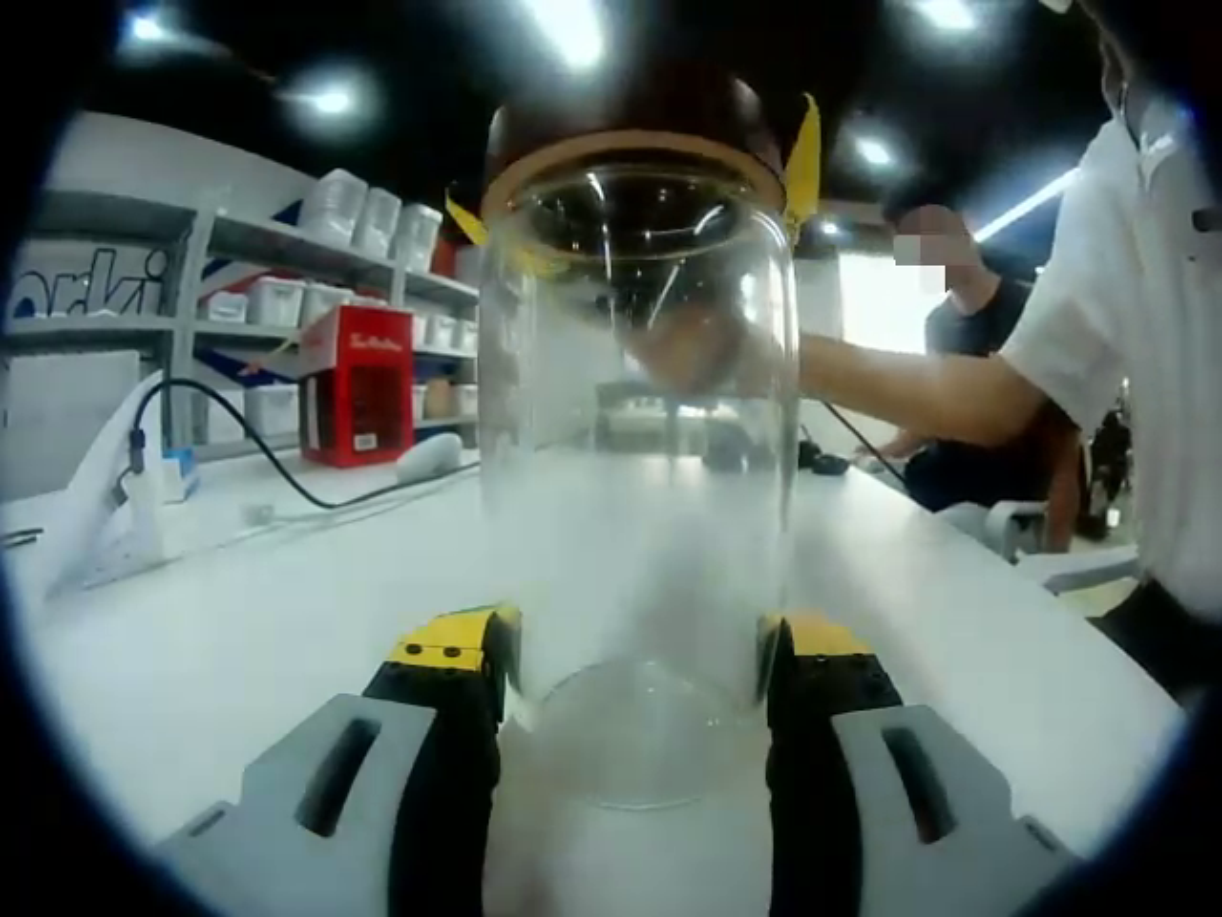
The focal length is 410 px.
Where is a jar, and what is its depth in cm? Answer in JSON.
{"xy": [638, 319], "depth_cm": 6.8}
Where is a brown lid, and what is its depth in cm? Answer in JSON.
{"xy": [690, 109], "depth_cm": 5.9}
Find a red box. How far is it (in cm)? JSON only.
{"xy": [354, 383], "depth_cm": 52.8}
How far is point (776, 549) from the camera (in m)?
0.08
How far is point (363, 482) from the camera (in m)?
0.45
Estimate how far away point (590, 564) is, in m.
0.07
